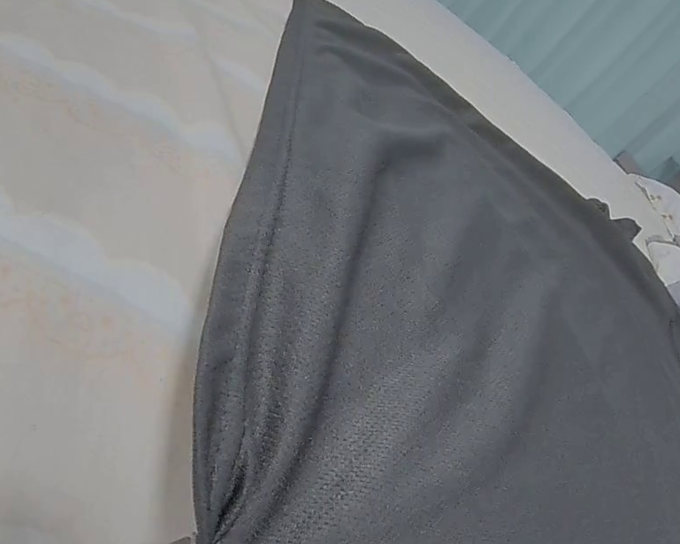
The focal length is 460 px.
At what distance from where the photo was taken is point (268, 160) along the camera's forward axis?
181 mm

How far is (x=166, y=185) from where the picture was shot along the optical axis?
145mm

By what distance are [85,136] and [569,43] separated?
1.89 m

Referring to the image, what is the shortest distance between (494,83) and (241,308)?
29.33 inches

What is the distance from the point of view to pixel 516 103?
743 millimetres

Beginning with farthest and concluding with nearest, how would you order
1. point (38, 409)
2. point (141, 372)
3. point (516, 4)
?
point (516, 4) > point (141, 372) > point (38, 409)

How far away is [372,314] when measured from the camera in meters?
0.17

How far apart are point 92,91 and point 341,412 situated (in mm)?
146

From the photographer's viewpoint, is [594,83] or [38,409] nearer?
[38,409]

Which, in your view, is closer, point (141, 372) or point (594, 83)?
point (141, 372)

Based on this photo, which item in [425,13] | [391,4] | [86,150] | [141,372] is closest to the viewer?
[141,372]

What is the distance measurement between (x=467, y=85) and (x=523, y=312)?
1.371ft

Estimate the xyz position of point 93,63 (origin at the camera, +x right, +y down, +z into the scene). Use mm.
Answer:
(-96, -89, 162)

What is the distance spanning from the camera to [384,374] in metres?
0.15

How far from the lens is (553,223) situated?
0.37m

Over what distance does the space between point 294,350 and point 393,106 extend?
0.21 m

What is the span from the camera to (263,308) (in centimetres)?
13.4

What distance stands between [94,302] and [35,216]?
0.03m

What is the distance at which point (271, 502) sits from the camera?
0.346 feet

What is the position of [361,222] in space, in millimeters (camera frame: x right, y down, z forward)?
(9, -20, 191)

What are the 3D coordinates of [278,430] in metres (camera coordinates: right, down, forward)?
(-0.015, 0.042, 0.116)

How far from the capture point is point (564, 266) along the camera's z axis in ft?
1.08

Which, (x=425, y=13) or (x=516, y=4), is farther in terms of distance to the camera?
(x=516, y=4)
